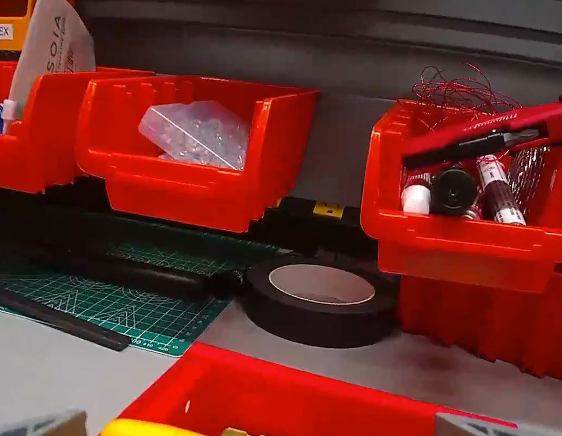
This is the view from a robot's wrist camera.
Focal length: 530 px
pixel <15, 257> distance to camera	42.1 centimeters
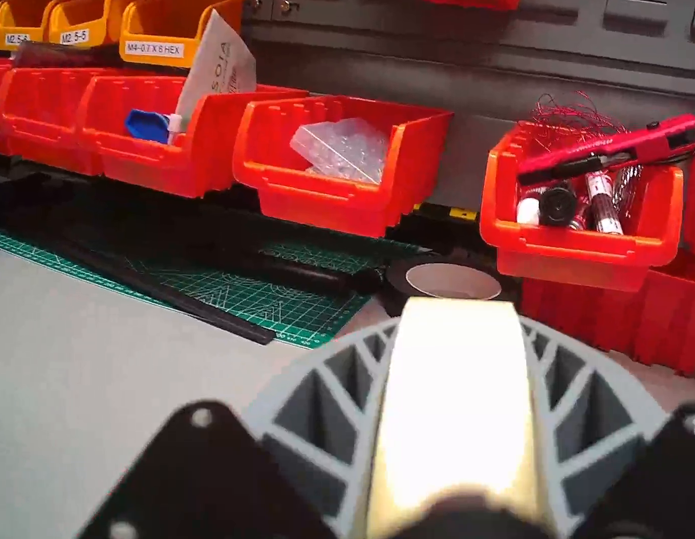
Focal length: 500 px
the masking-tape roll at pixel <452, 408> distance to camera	9.2 centimeters
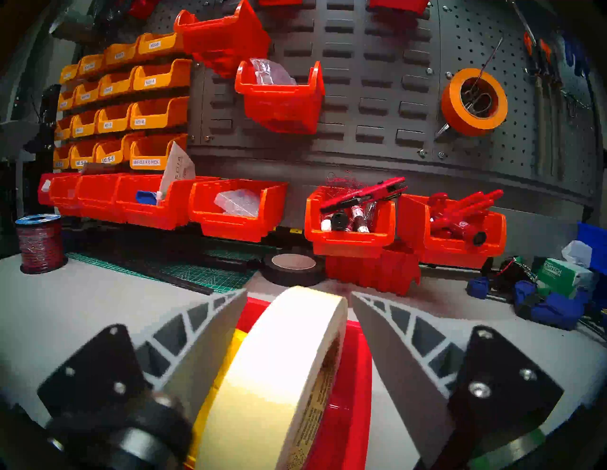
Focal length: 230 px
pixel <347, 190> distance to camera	40.2 centimeters
